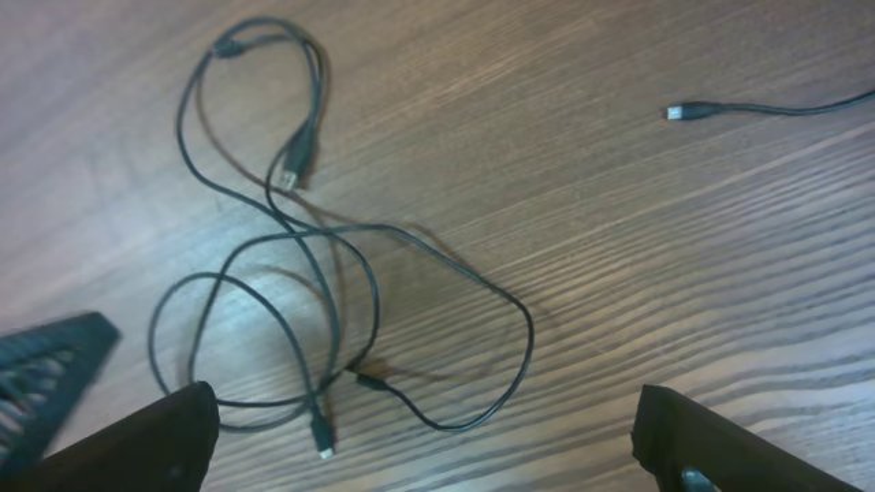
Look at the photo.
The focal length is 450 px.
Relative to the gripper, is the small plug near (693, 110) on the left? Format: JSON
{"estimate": false}
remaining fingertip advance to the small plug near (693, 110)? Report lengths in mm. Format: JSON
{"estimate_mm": 214}
